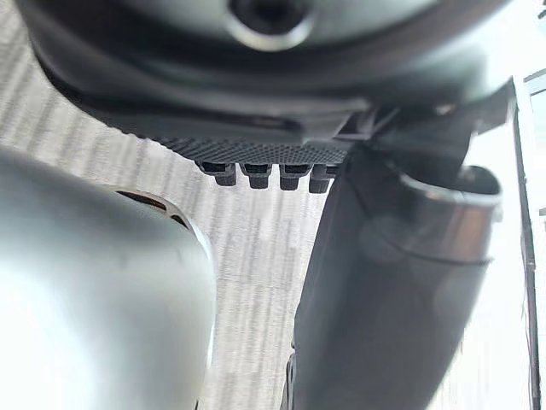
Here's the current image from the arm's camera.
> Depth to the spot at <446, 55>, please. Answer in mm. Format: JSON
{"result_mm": 35}
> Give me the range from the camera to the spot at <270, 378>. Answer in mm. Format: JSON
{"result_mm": 683}
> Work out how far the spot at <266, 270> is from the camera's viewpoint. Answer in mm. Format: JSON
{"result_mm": 706}
